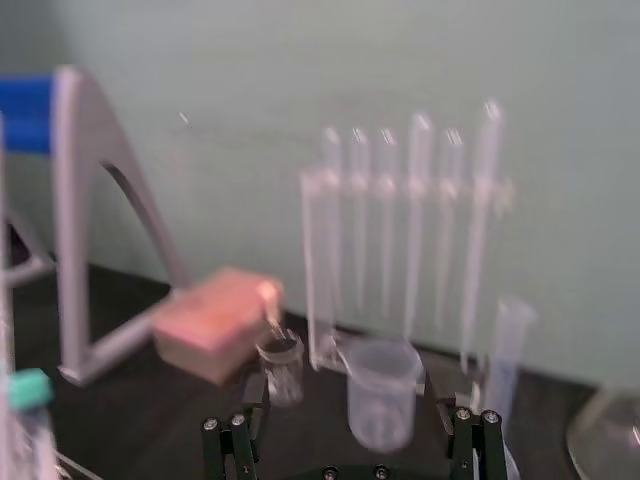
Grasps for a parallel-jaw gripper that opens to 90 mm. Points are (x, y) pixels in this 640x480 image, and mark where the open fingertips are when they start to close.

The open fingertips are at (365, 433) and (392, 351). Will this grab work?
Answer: Yes

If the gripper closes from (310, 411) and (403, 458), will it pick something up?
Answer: No

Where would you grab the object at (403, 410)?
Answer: [[340, 400], [422, 374]]

